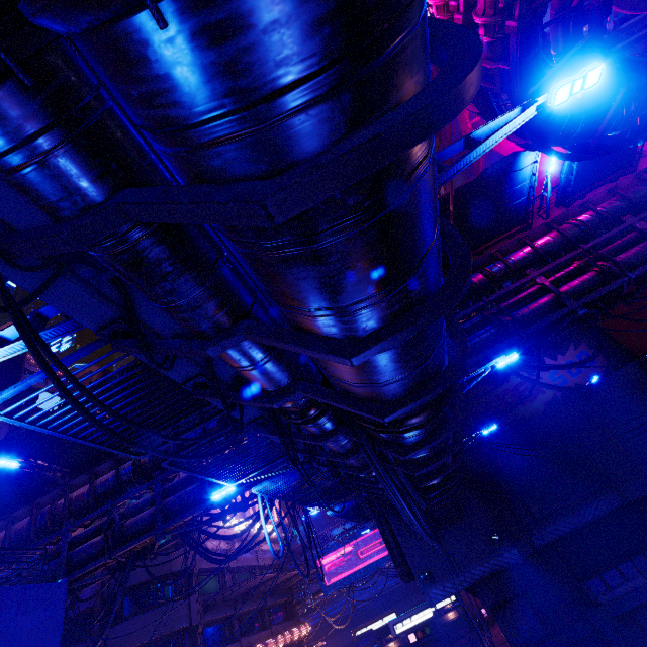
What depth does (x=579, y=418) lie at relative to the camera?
69.3 ft

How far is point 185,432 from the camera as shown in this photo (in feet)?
21.3

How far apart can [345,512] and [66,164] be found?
19.0 meters

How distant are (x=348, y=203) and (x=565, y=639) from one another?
26205 millimetres

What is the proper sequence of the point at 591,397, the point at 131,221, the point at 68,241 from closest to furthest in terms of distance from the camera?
the point at 68,241 < the point at 131,221 < the point at 591,397

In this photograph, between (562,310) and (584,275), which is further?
(584,275)

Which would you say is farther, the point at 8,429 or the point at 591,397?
the point at 8,429

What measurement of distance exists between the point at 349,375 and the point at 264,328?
41.7 inches

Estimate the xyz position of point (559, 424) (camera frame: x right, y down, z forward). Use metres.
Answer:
(16.10, 6.86, 22.06)

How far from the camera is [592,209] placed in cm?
1574

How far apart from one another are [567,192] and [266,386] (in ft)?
61.1

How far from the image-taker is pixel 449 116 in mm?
1528

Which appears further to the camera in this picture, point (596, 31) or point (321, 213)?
point (596, 31)

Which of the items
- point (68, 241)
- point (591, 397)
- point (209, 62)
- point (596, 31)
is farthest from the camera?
point (591, 397)

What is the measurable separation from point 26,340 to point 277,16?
2.28 meters

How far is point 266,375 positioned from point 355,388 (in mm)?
1144

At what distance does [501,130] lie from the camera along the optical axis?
433cm

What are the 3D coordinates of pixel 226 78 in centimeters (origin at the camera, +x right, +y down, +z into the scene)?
(-38, -96, 127)

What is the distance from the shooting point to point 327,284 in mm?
2250

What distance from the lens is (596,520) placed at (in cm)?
1959

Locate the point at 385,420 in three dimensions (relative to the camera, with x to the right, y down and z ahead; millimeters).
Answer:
(734, 1140, 3820)

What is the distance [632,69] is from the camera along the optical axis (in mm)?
9844

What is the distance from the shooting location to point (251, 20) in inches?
45.2
